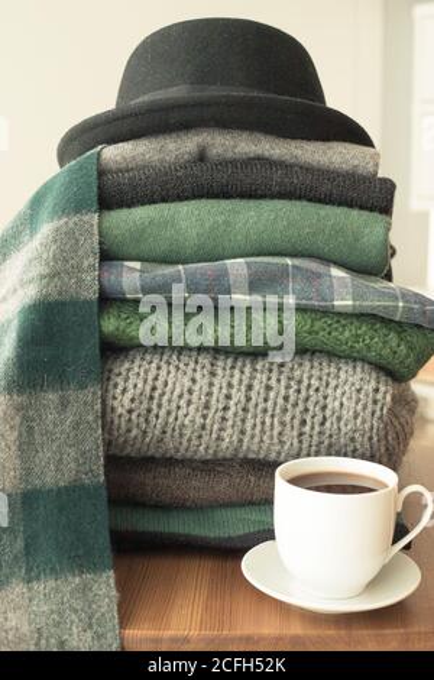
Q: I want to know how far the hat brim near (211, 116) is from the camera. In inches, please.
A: 37.9
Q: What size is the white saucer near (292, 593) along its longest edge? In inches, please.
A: 5.1
